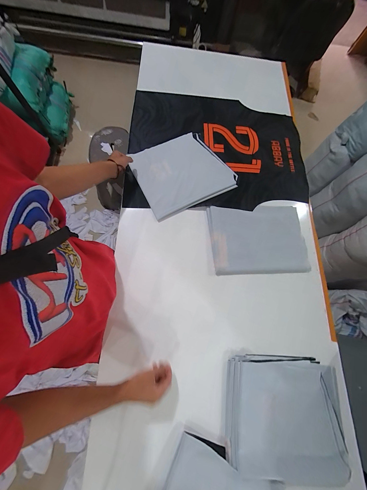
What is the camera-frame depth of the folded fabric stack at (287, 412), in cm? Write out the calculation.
Edge pixels: (287, 356), (287, 484)
Actual size parallel to the image plane ≈ 38.0 cm
Size in the image = 484 − 356 = 128 px
Focal length ≈ 180 px
Depth = focal length × actual size ÷ size in the image = 180 × 38.0 ÷ 128 = 53.4 cm
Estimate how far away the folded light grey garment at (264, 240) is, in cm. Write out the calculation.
Edge pixels: (210, 240), (304, 240)
Actual size parallel to the image plane ≈ 36.1 cm
Size in the image = 304 − 210 = 94 px
Depth = focal length × actual size ÷ size in the image = 180 × 36.1 ÷ 94 = 69.1 cm
